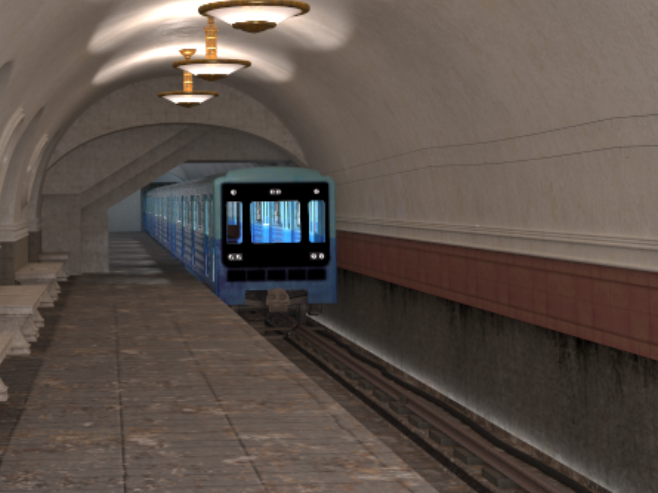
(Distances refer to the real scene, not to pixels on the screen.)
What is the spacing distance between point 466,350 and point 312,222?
7.44 metres

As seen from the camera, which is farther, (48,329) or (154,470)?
(48,329)

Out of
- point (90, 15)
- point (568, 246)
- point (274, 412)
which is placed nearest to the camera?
point (274, 412)

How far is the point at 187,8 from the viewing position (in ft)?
53.6

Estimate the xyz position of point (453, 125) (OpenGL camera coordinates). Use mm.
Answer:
(1406, 1387, -15130)

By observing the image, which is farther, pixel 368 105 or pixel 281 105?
pixel 281 105

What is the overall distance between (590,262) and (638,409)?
131cm

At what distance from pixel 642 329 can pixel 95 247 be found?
61.8ft

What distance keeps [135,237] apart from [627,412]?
43.4 metres

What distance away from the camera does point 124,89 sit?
84.1 ft

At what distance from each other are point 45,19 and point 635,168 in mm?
5224

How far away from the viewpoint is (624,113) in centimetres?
1045

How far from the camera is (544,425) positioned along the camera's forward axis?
13.5 m

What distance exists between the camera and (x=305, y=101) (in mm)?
22252

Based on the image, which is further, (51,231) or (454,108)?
(51,231)

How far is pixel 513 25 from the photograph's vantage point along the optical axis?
11.5 meters

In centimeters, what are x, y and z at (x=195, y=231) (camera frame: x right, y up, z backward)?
(-281, 31, -2770)

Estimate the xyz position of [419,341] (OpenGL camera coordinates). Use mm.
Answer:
(1229, -1296, -18665)

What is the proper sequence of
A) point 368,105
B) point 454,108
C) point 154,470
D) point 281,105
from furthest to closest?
point 281,105, point 368,105, point 454,108, point 154,470

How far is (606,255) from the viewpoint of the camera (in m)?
11.4

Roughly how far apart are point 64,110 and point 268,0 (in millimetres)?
10661

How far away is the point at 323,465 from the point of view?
7.91m

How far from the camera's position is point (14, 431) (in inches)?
352
